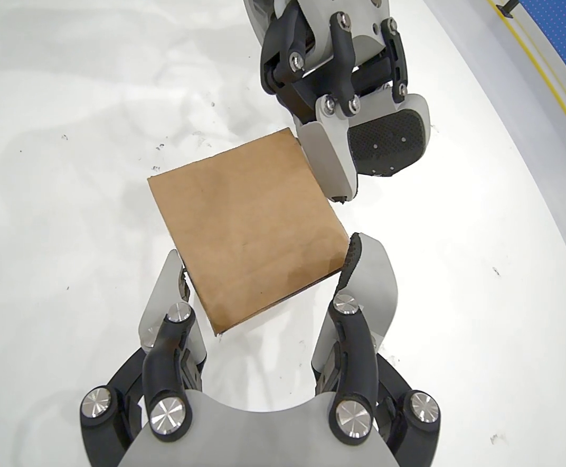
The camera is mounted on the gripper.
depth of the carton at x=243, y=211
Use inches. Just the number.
4.7

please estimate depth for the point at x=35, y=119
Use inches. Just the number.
7.5

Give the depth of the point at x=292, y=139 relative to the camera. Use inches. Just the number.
5.4

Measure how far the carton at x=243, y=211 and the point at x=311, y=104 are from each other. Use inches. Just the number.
2.4

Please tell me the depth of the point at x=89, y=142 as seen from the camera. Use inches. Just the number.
7.8

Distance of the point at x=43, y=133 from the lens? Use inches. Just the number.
7.5

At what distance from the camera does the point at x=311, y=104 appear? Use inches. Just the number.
4.9

